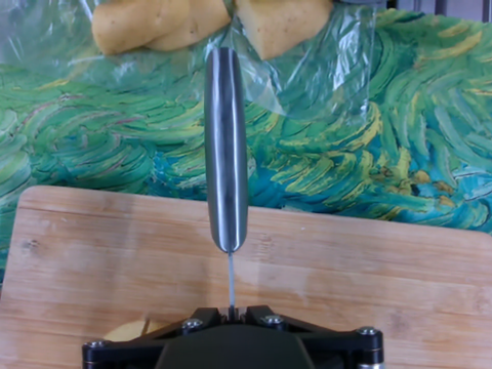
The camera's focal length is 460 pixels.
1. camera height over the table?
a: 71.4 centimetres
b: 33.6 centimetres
b
